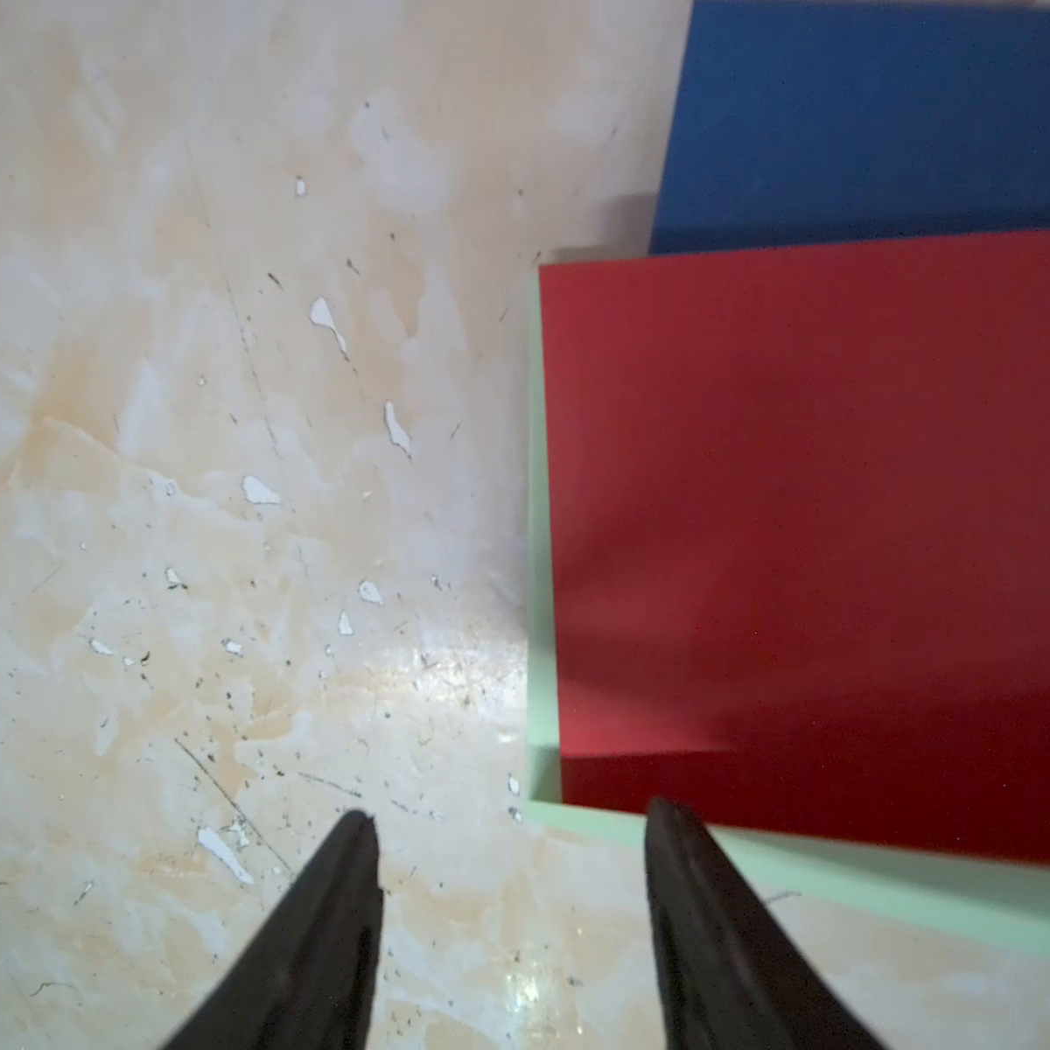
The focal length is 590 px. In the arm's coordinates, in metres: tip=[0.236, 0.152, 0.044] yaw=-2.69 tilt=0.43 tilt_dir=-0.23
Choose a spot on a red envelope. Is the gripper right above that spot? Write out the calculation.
Red envelope: pixel (968, 510)
Spot straight below the gripper: (557, 754)
Offset right in the image ≈ 0.061 m
Offset up in the image ≈ 0.052 m
Image right, in the arm's axes = (cos(yaw), sin(yaw)) = (cos(-2.69), sin(-2.69)) = (-0.900, -0.436)
Image up, in the arm's axes = (-sin(yaw), cos(yaw)) = (0.436, -0.900)
Move = offset right × image right + offset up × image up = 0.061 × (-0.900, -0.436) + 0.052 × (0.436, -0.900) = (-0.032, -0.073) m
New position = tip + move = (0.236, 0.152) + (-0.032, -0.073) = (0.204, 0.079) m
Distance to move = √((-0.032)² + (-0.073)²) = 0.080 m
Lined up (within 0.02 m)? 0.080 ≥ 0.02, so no
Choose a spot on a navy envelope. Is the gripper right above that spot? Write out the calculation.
Navy envelope: pixel (1013, 117)
Spot straight below the gripper: (557, 754)
Offset right in the image ≈ 0.060 m
Offset up in the image ≈ 0.102 m
Image right, in the arm's axes = (cos(yaw), sin(yaw)) = (cos(-2.69), sin(-2.69)) = (-0.900, -0.436)
Image up, in the arm's axes = (-sin(yaw), cos(yaw)) = (0.436, -0.900)
Move = offset right × image right + offset up × image up = 0.060 × (-0.900, -0.436) + 0.102 × (0.436, -0.900) = (-0.010, -0.118) m
New position = tip + move = (0.236, 0.152) + (-0.010, -0.118) = (0.226, 0.034) m
Distance to move = √((-0.010)² + (-0.118)²) = 0.118 m
Lined up (within 0.02 m)? 0.118 ≥ 0.02, so no
